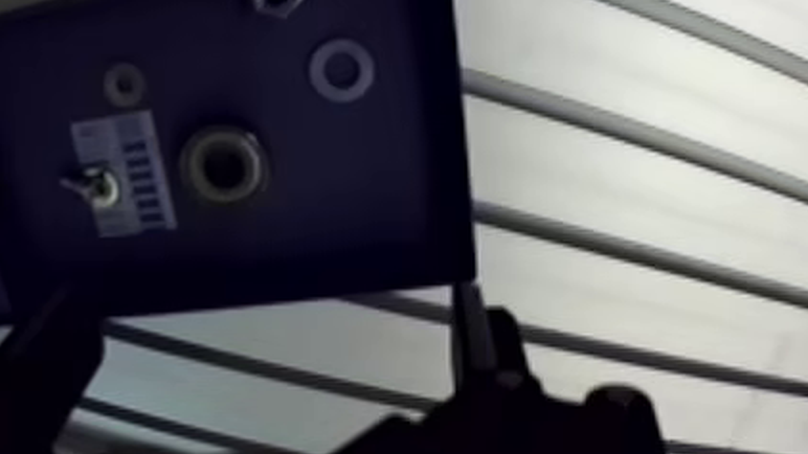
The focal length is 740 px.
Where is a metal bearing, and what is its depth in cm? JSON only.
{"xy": [339, 87], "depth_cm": 26.4}
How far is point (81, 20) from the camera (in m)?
0.25
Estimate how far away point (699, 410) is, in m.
0.34
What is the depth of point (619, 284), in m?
0.31
